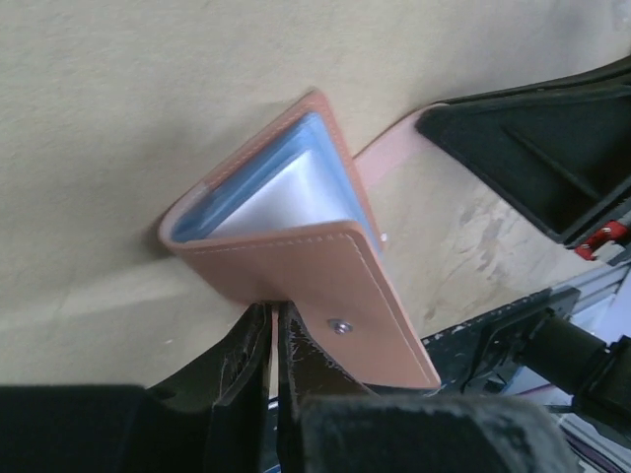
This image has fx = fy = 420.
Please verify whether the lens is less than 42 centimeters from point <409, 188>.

Yes

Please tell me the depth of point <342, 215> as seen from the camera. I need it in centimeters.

Roughly 18.8 centimeters

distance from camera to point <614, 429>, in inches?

Roughly 14.0 inches

